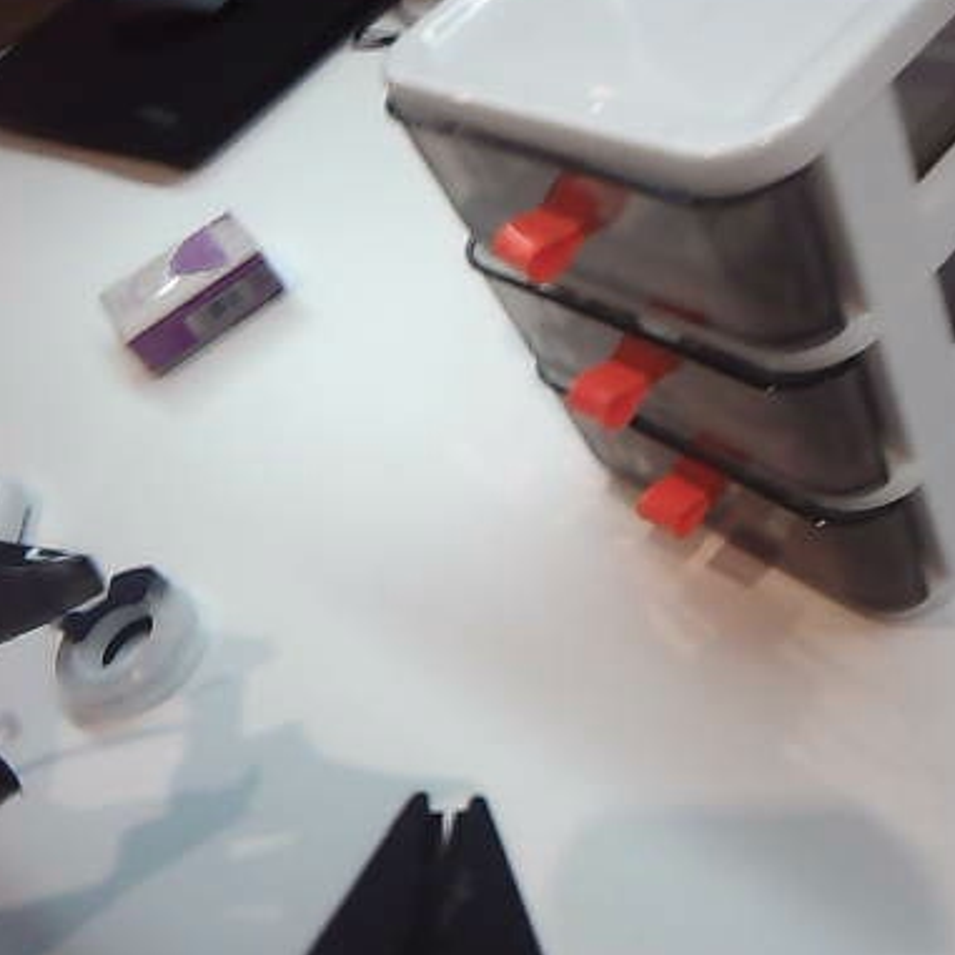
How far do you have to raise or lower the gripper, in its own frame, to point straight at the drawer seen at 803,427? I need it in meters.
0.061 m down
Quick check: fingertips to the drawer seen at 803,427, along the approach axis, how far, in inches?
6.3 in
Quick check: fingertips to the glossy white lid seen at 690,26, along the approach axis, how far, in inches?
7.6 in
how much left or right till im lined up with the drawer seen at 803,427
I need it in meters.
0.062 m to the right
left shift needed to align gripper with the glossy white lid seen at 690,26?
No
